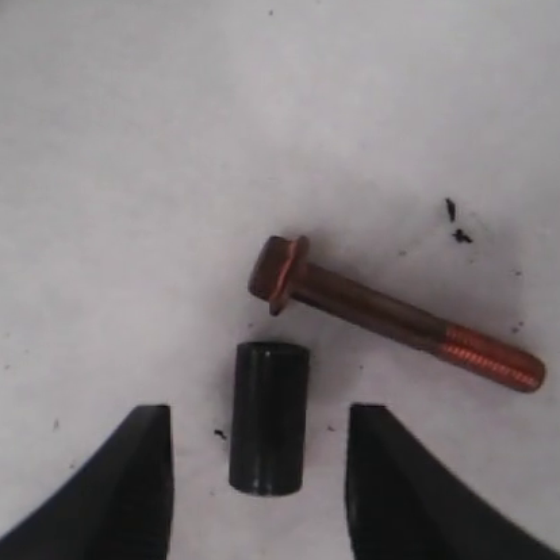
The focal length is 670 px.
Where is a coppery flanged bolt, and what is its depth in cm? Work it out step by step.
Pixel: (283, 275)
Edges: (256, 265), (504, 342)
Apparent span = √((504 − 256)² + (342 − 265)²) = 260 px
Real span ≈ 6.3 cm
Distance from the camera = focal length × real span / apparent span = 670 × 6.3 / 260 = 16.2 cm
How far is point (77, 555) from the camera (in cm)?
7.1
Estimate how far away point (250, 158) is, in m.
0.170
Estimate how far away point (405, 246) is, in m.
0.170
